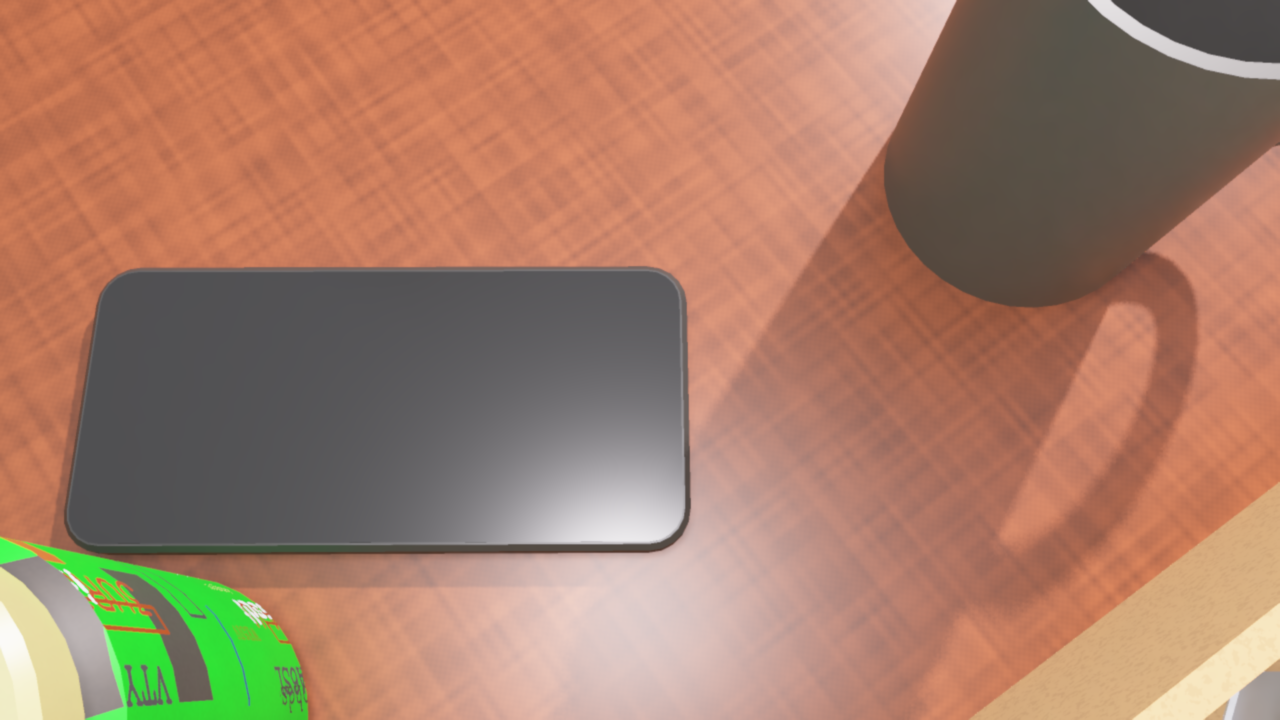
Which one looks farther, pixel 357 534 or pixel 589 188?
pixel 589 188

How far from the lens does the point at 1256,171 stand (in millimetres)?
288

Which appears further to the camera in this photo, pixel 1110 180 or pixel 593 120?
pixel 593 120

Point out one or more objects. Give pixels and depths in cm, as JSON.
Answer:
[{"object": "phone", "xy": [384, 412], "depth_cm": 25.8}]

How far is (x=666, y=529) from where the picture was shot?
0.820 feet

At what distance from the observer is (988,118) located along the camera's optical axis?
216mm

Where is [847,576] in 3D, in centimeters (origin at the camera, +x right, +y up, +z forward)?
(5.1, -5.4, 25.5)

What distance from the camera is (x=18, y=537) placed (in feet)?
0.843

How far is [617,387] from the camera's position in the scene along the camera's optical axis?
0.260 meters

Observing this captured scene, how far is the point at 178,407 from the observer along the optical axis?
0.847 ft

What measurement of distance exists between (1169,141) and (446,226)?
176 mm

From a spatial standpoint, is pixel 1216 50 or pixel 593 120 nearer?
pixel 1216 50

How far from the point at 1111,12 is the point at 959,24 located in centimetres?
5.0

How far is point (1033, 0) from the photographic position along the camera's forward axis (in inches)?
7.32

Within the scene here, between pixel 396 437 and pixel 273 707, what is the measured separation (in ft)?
0.225

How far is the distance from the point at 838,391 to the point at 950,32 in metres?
0.092

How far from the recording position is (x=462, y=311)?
0.873ft

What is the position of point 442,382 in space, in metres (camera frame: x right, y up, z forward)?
(-0.050, -0.006, 0.260)
